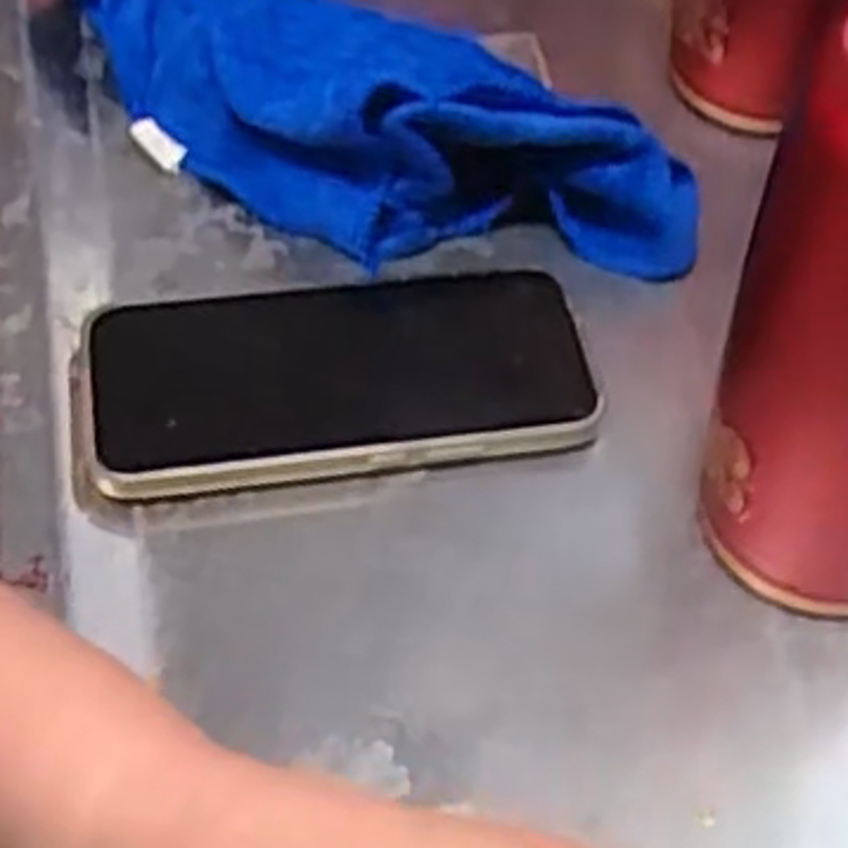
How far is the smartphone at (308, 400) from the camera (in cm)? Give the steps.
Edge pixels: (78, 413), (587, 357)
Real size parallel to the image plane ≈ 16.2 cm
Size in the image = √((587 - 78)² + (413 - 357)²) = 512 px
Focal length ≈ 1380 px
Distance = focal length · real size / size in the image = 1380 · 16.2 / 512 = 43.7 cm
